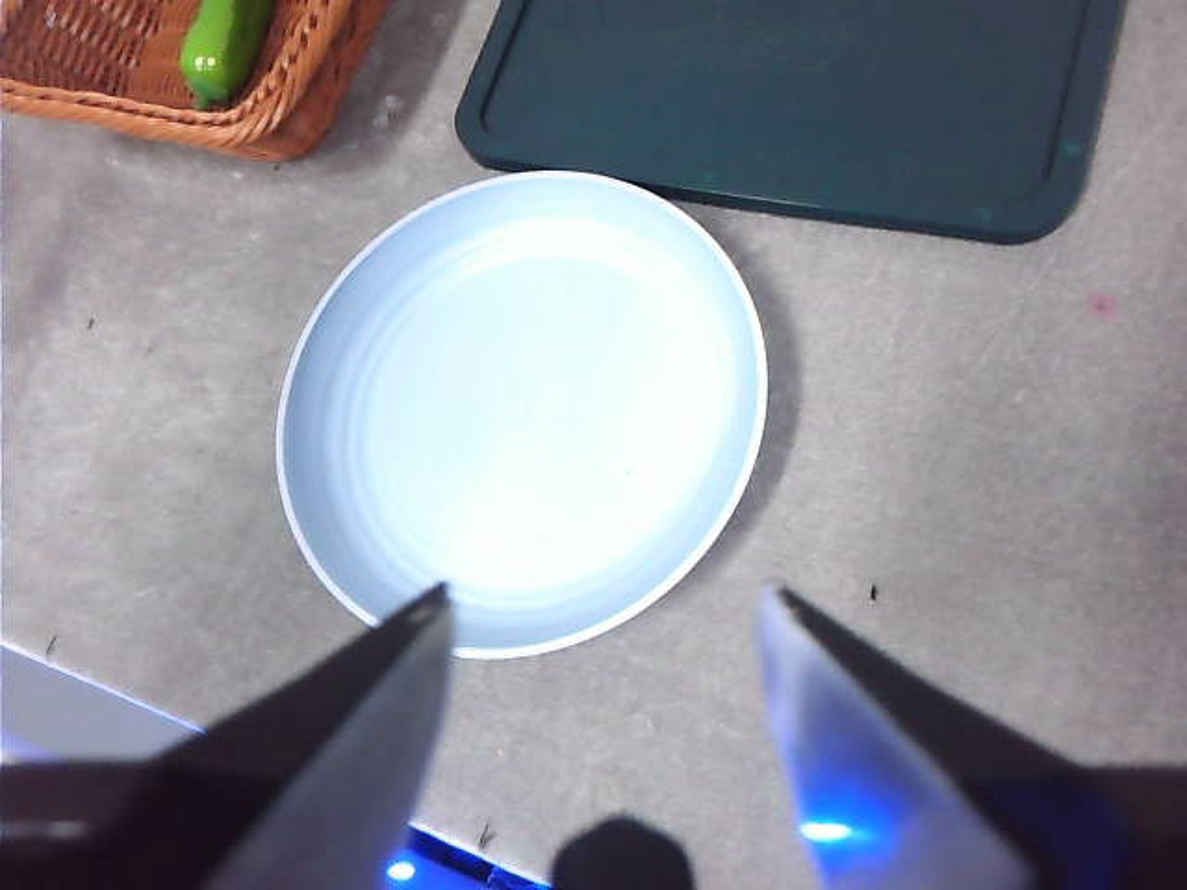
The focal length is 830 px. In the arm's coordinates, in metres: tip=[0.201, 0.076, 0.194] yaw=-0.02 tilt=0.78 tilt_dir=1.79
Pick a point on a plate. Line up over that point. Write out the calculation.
Plate: at (525, 394)
Spot straight below the gripper: (723, 722)
Offset right in the picture ~ -0.076 m
Offset up in the picture ~ 0.130 m
Picture right, in the arm's axes = (cos(yaw), sin(yaw)) = (cos(-0.02), sin(-0.02)) = (1.000, -0.020)
Picture up, in the arm's axes = (-sin(yaw), cos(yaw)) = (0.020, 1.000)
Move = offset right * picture right + offset up * picture up = -0.076 * (1.000, -0.020) + 0.130 * (0.020, 1.000) = (-0.073, 0.132) m
Goal = tip + move = (0.201, 0.076) + (-0.073, 0.132) = (0.128, 0.208) m
Length of the move = sqrt((-0.073)**2 + 0.132**2) = 0.151 m
Lined up to begin with (within 0.02 m)? 0.151 >= 0.02, so no
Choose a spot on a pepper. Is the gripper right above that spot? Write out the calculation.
Pepper: at (225, 38)
Spot straight below the gripper: (723, 722)
Offset right in the picture ~ -0.219 m
Offset up in the picture ~ 0.308 m
Picture right, in the arm's axes = (cos(yaw), sin(yaw)) = (cos(-0.02), sin(-0.02)) = (1.000, -0.020)
Picture up, in the arm's axes = (-sin(yaw), cos(yaw)) = (0.020, 1.000)
Move = offset right * picture right + offset up * picture up = -0.219 * (1.000, -0.020) + 0.308 * (0.020, 1.000) = (-0.213, 0.312) m
Goal = tip + move = (0.201, 0.076) + (-0.213, 0.312) = (-0.012, 0.388) m
Length of the move = sqrt((-0.213)**2 + 0.312**2) = 0.378 m
Lined up (within 0.02 m)? 0.378 >= 0.02, so no
